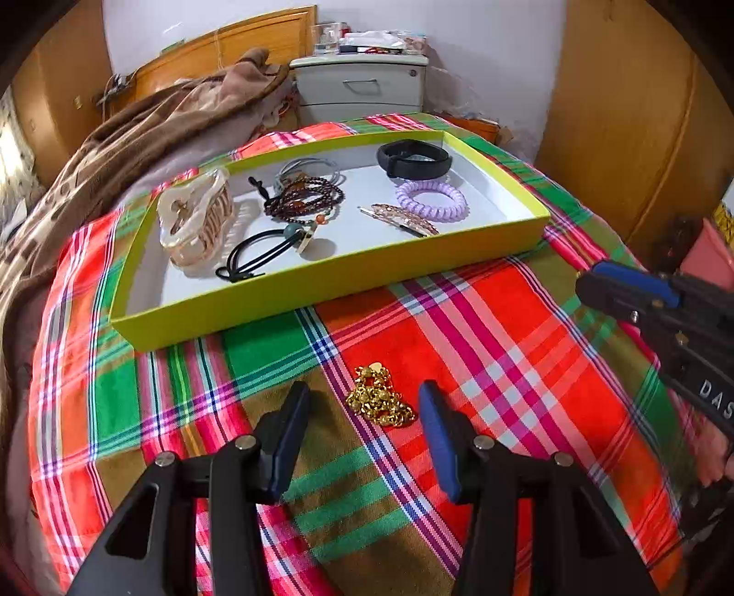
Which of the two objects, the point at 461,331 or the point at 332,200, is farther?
the point at 332,200

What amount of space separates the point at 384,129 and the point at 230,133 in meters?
0.424

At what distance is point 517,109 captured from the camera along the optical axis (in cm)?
87.5

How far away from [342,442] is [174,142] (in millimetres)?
594

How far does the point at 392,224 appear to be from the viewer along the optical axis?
183mm

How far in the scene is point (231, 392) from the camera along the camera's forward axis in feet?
0.403

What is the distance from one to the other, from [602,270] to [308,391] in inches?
6.64

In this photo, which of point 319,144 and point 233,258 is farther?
point 319,144

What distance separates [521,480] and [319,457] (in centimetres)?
7.9

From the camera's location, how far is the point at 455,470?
0.069m

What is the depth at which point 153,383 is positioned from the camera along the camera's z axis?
12.4 cm

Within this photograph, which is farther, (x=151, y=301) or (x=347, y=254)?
(x=151, y=301)

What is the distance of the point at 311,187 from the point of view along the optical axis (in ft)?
0.692

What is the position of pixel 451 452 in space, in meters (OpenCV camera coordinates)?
(0.027, 0.041, 0.075)

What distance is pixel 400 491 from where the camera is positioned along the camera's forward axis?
0.099 meters

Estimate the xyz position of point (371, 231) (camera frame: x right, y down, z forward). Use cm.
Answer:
(0.6, -5.5, 18.0)

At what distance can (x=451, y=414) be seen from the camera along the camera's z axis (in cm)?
9.5

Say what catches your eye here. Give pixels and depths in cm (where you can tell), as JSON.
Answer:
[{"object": "yellow-green tray", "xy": [320, 282], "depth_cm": 13.5}, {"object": "gold chain", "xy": [380, 401]}, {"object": "black band", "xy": [413, 158]}, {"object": "hair clip", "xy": [404, 219], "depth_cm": 18.3}, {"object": "wooden wardrobe", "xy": [629, 114]}, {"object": "black hair tie", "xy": [261, 256]}]
